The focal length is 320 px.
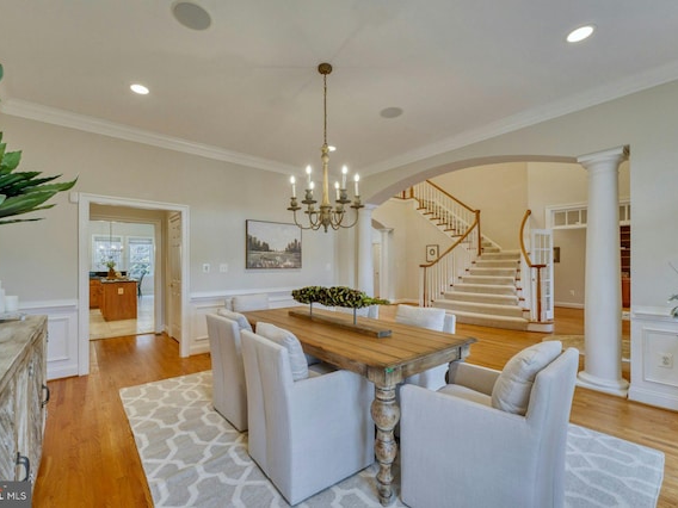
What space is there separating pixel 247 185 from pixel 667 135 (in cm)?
458

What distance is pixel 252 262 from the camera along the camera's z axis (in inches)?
188

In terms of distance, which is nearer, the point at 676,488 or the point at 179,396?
the point at 676,488

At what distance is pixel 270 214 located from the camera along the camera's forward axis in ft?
16.4

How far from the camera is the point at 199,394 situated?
3.05 m

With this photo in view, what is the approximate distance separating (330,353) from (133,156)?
355 cm

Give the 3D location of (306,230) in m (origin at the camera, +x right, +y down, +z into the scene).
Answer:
(-0.57, -0.39, 5.45)

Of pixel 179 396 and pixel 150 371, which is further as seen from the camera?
pixel 150 371

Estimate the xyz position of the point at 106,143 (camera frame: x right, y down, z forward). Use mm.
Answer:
(-2685, -1274, 3637)

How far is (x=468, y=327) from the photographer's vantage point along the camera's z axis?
243 inches

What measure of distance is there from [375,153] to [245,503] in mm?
4160

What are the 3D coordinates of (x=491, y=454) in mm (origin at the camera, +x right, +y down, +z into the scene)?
(662, 878, 1421)

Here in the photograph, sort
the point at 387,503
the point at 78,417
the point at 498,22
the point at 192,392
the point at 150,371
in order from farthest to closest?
1. the point at 150,371
2. the point at 192,392
3. the point at 78,417
4. the point at 498,22
5. the point at 387,503

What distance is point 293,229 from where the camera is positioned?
5.20 meters

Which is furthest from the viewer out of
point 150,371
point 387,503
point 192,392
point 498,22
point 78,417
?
point 150,371

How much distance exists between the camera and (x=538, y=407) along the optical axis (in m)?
1.31

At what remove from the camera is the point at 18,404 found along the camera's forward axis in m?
1.38

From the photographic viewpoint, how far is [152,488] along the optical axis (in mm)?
1791

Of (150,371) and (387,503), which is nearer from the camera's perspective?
(387,503)

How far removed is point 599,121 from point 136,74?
4174mm

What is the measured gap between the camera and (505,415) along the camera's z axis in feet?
4.60

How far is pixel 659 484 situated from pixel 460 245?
596cm

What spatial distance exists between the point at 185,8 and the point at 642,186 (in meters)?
3.84
